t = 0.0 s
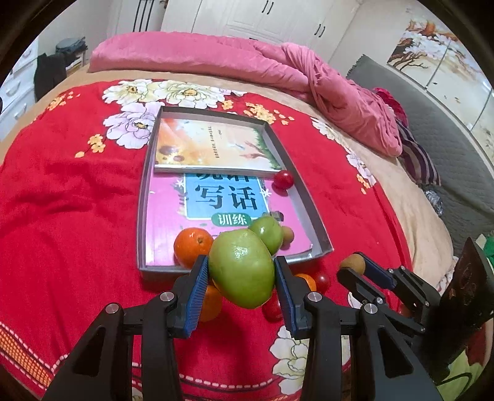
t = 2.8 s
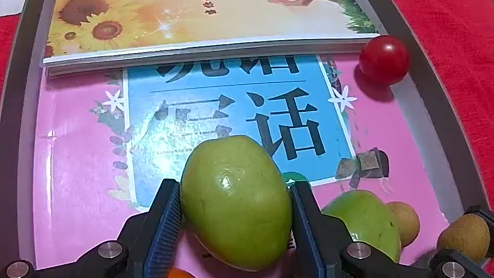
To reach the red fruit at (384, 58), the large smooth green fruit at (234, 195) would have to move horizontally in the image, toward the right.
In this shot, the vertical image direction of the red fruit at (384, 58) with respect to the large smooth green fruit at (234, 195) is up.
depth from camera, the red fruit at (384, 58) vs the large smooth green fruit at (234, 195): farther
